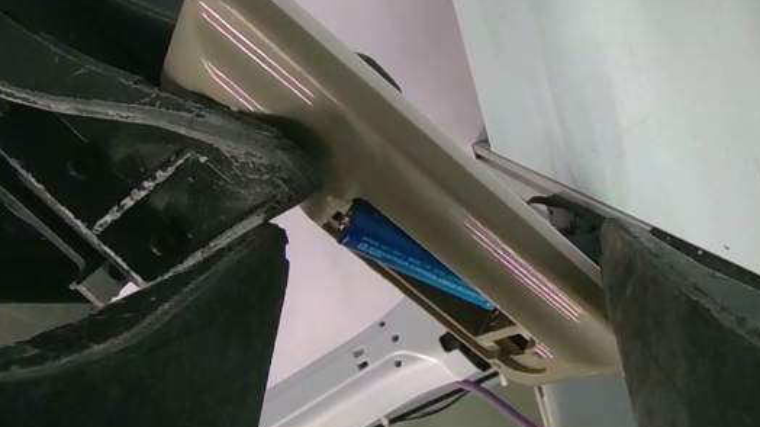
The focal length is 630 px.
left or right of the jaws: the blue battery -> Left
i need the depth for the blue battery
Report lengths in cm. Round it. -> 14 centimeters
